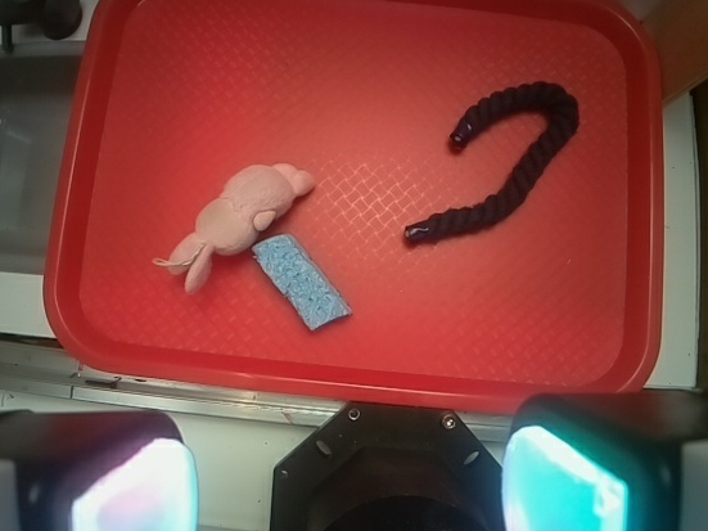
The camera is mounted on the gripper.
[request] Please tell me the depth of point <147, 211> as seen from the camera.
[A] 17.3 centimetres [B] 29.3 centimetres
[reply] B
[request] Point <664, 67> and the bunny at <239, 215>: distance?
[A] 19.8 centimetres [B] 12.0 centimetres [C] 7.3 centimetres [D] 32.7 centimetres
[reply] D
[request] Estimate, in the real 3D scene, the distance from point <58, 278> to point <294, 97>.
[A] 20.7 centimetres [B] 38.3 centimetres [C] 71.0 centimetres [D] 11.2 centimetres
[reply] A
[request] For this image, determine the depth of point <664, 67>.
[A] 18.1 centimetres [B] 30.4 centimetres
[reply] B
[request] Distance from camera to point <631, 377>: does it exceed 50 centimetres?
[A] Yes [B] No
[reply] B
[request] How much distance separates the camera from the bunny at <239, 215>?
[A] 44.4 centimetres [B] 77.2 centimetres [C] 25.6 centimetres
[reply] C
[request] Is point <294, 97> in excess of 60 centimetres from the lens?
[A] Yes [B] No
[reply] B
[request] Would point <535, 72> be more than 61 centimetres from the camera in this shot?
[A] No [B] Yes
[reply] A
